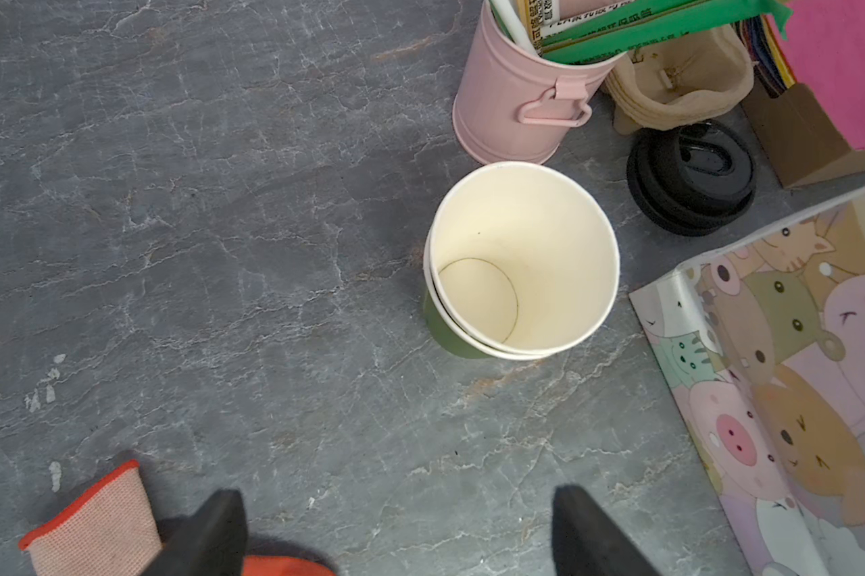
shift to point the gripper at the pink bucket at x=524, y=97:
Right by 0.09 m / up by 0.04 m.
the paper cup at x=524, y=257 forward offset from fingertips along the gripper's pointing direction:
0.19 m.
the paper cup at x=524, y=257 left/right of gripper:
Right.
